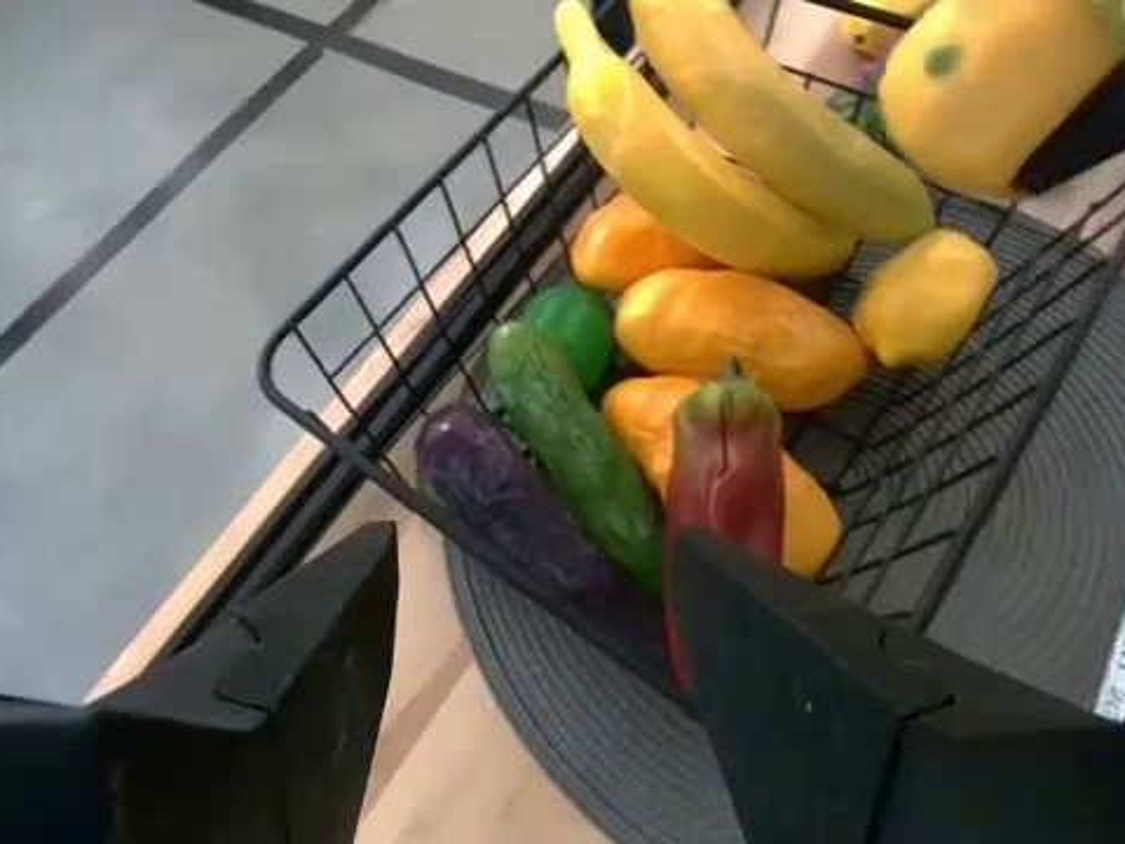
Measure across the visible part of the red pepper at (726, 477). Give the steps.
Actual span ~ 3.8 cm
Edges: (672, 476), (782, 479)
Apparent span = sqrt((782 - 672)**2 + (479 - 476)**2) = 110 px
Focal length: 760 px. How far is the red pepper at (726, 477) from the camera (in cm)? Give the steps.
Distance = focal length * actual span / apparent span = 760 * 3.8 / 110 = 26.3 cm
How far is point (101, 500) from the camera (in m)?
1.395
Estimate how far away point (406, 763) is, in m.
0.315
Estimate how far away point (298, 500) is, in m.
0.367
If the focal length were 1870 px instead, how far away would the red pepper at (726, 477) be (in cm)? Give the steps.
Distance = focal length * actual span / apparent span = 1870 * 3.8 / 110 = 64.6 cm
